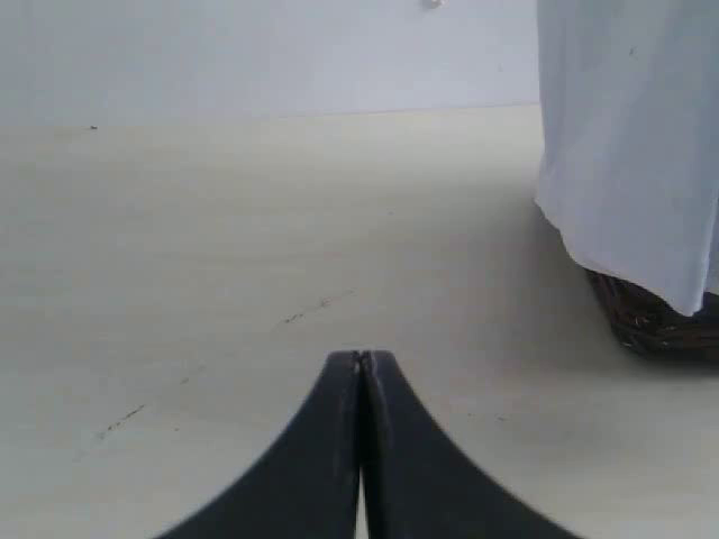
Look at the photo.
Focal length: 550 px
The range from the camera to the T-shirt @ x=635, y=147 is 26.5 centimetres.
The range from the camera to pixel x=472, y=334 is 36.7 centimetres.
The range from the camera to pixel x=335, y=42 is 62.3 centimetres.
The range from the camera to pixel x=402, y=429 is 8.4 centimetres.
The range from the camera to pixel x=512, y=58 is 64.8 centimetres.
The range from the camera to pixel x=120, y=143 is 62.4 centimetres.
